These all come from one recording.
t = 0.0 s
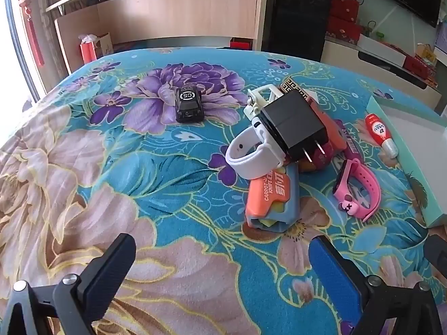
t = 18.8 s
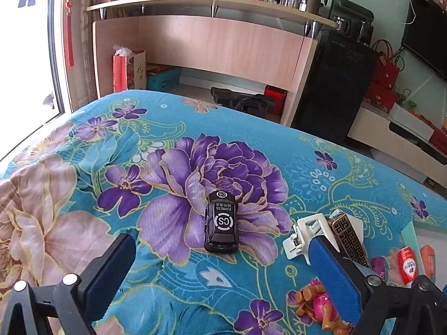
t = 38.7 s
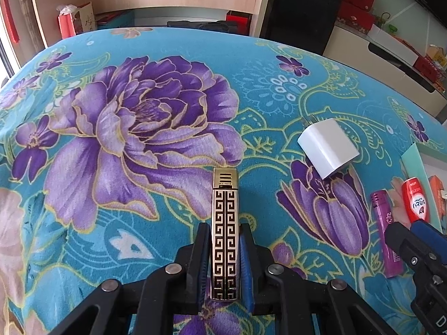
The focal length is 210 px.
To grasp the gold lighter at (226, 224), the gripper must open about 1.5 cm.
